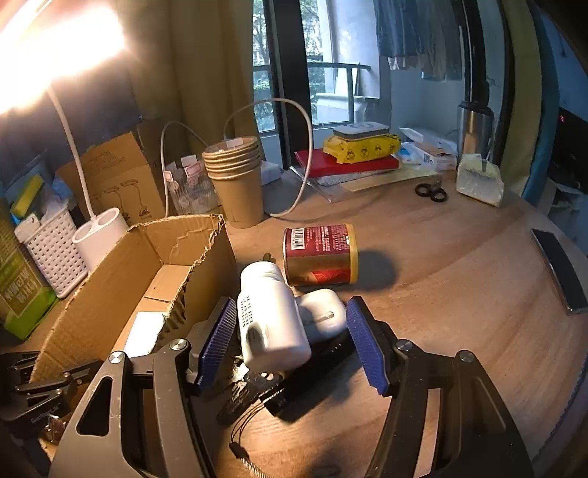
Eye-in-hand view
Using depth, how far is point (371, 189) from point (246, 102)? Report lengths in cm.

~27.0 cm.

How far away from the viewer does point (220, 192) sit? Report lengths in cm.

~27.8 cm.

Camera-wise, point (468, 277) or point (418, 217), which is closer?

Point (468, 277).

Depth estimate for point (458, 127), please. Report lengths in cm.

~35.8 cm.

